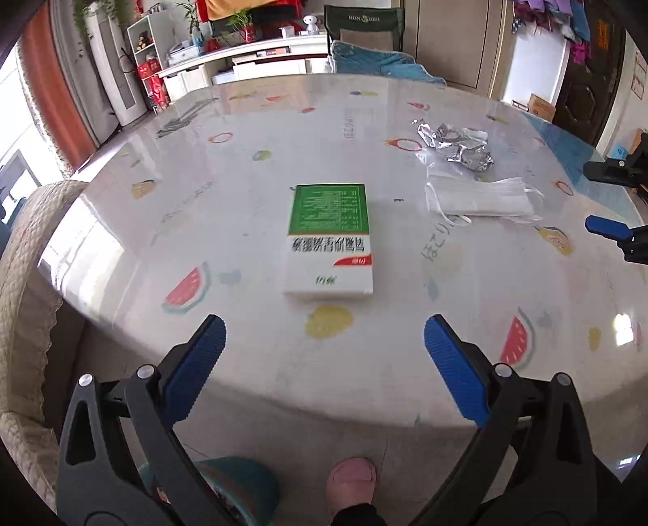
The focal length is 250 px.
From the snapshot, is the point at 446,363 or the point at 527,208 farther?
the point at 527,208

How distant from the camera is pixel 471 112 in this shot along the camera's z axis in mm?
392

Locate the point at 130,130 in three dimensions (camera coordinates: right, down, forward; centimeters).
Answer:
(-204.9, -127.7, 179.1)

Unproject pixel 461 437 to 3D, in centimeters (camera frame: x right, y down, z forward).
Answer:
(9.5, 13.0, 11.9)

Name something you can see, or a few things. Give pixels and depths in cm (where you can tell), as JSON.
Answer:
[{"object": "bin", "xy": [242, 477]}, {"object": "table", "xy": [161, 226], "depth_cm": 25.0}, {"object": "box", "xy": [330, 239], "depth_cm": 19.7}]

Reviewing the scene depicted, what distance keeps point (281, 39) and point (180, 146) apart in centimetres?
159.9

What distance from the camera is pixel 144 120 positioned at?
1883mm

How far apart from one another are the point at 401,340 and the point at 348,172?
191mm

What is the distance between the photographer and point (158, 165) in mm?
336

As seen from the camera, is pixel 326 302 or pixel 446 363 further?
pixel 326 302

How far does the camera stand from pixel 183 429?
0.131m

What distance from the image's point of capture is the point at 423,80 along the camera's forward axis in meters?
0.793

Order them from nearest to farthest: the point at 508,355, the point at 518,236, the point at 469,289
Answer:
the point at 508,355, the point at 469,289, the point at 518,236

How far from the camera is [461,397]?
6.5cm

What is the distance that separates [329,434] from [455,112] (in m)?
0.530

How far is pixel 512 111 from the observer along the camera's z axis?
0.434m

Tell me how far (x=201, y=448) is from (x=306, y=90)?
23.61 inches

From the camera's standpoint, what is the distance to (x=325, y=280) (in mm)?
180
